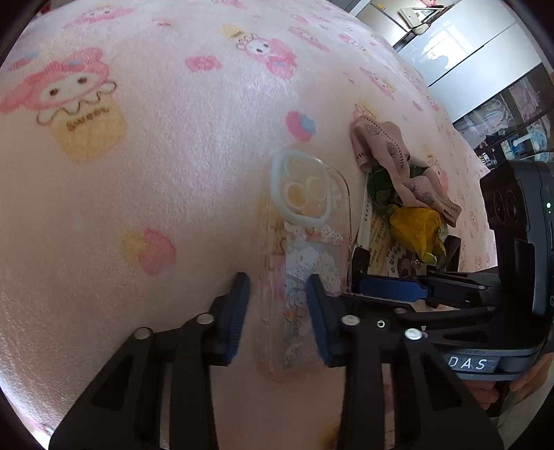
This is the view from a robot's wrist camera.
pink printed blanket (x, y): (156, 138)
